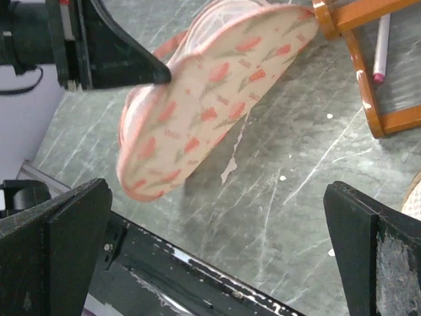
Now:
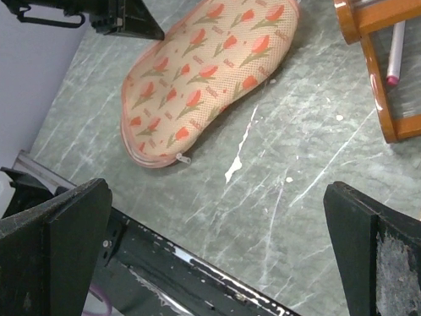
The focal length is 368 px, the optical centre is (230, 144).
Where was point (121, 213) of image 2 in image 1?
[121, 217]
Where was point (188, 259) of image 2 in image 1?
[187, 260]
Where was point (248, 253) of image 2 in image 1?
[244, 251]
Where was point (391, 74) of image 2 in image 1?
[377, 72]
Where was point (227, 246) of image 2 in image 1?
[224, 245]
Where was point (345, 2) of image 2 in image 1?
[324, 3]
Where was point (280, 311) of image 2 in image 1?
[276, 307]
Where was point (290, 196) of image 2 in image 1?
[284, 194]
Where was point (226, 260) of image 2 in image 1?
[223, 259]
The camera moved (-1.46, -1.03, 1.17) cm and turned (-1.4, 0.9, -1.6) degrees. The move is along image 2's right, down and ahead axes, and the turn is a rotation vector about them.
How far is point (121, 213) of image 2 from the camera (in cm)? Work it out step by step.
Same point in image 1: (121, 217)
Lens distortion: small
With the camera's turn undone = (121, 217) rotated by (1.4, -0.9, 1.6) degrees = (113, 205)
Disparity in x = 113 - 121 = -8 px, too small to triangulate
Estimated depth ≈ 57.5 cm
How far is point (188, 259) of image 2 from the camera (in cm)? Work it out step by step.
Same point in image 1: (187, 260)
Lens distortion: small
With the camera's turn undone = (187, 260) rotated by (1.4, -0.9, 1.6) degrees = (178, 249)
Disparity in x = 178 - 188 = -10 px
Pixels from centre = 178 - 230 = -52 px
Depth = (focal length × move right - pixels from centre × move ahead) / disparity = (368 × (-1.46) - (-52) × 1.17) / (-10) = (-537.28 - (-60.84)) / (-10) = -476.44 / (-10) = 47.6 cm
